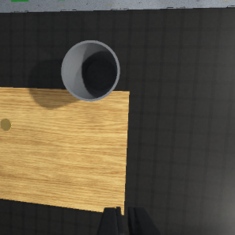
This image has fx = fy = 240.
<question>Which of these two is further from the camera: the surface at column 215, row 108, the surface at column 137, row 5?</question>
<answer>The surface at column 137, row 5.</answer>
<question>How far is the coin at column 6, row 124 from me, looking through this camera in centimeters?</question>
<answer>40.2 cm.</answer>
<question>Let me know the depth of the surface at column 138, row 175. [centimeters]</question>
<answer>38.3 cm.</answer>
<question>Give me the range from the camera to the surface at column 164, row 107. [centimeters]</question>
<answer>36.6 cm.</answer>
<question>Estimate depth: the cup at column 90, row 70. [centimeters]</question>
<answer>37.1 cm.</answer>
<question>Need depth of the surface at column 149, row 131 from the camera. [centimeters]</question>
<answer>37.3 cm.</answer>
<question>Need depth of the surface at column 217, row 218 from the camera. [centimeters]</question>
<answer>37.4 cm.</answer>
